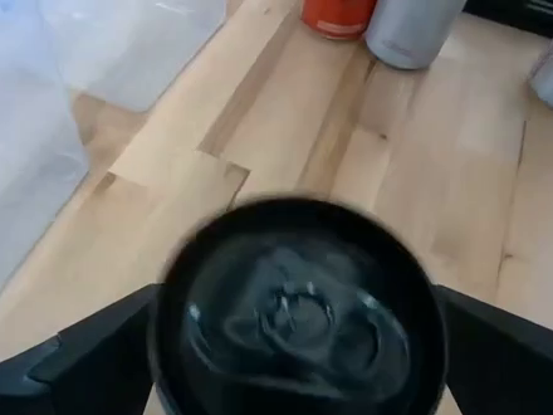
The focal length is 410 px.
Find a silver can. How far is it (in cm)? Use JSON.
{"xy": [411, 23], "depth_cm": 31.4}
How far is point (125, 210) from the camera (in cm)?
26.2
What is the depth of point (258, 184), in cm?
28.0
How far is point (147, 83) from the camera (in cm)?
32.0
